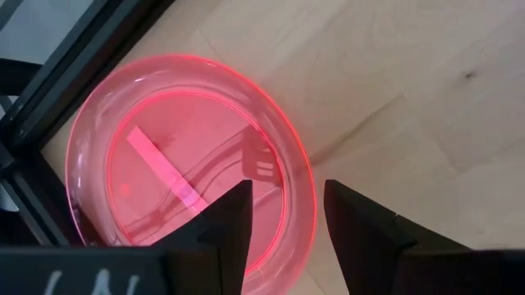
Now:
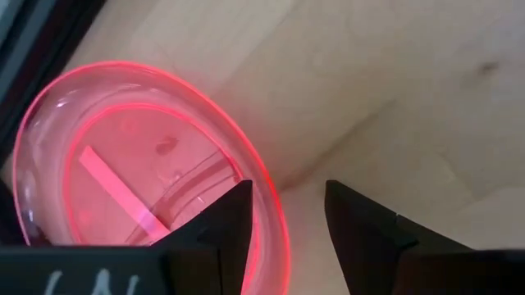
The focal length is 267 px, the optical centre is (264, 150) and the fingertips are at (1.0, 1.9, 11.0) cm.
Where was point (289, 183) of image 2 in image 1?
[316, 160]
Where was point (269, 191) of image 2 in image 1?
[303, 164]
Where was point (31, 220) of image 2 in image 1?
[79, 186]
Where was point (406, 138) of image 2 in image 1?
[409, 126]
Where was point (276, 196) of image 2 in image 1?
[309, 167]
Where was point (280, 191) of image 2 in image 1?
[309, 165]
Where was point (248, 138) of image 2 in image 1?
[285, 120]
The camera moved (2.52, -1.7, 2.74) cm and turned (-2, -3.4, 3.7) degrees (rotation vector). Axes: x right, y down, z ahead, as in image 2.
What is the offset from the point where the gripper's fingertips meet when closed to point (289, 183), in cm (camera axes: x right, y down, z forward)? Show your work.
In image 1: (316, 160)
Lens distortion: small
Corrected for the turn = (316, 160) rotated by (2, 3.4, -3.7) degrees = (333, 147)
Shift in x = 333 - 289 = 44 px
Pixels from centre = 333 - 264 = 69 px
Depth = (focal length * move right - pixels from centre * move ahead) / shift = (267 * 2.52 - 69 * 2.74) / 44 = (672.84 - 189.06) / 44 = 483.78 / 44 = 11.0 cm
Right of the camera = (x - centre x) * depth / focal length = (289 - 264) * 11.0 / 267 = 1.0 cm
Down from the camera = (y - centre y) * depth / focal length = (183 - 150) * 11.0 / 267 = 1.4 cm
Offset = (right, down, depth) - fingertips = (1.0, 1.4, 11.0) - (1.0, 1.9, 11.0) = (0.0, -0.5, 0.0) cm
Between the fingers? yes
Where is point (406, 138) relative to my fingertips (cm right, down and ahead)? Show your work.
In image 1: (409, 126)
Lens distortion: small
Corrected for the turn = (409, 126) rotated by (2, 3.4, -3.7) degrees = (429, 105)
Shift in y = 105 - 138 = -33 px
Pixels from centre = 105 - 150 = -45 px
Depth = (focal length * move down - pixels from centre * move ahead) / shift = (267 * (-1.7) - (-45) * 2.74) / (-33) = (-453.9 - (-123.3)) / (-33) = -330.6 / (-33) = 10.0 cm
Right of the camera = (x - centre x) * depth / focal length = (406 - 264) * 10.0 / 267 = 5.3 cm
Down from the camera = (y - centre y) * depth / focal length = (138 - 150) * 10.0 / 267 = -0.4 cm
Offset = (right, down, depth) - fingertips = (5.3, -0.4, 10.0) - (1.0, 1.9, 11.0) = (4.3, -2.3, -1.0) cm
Between the fingers? no
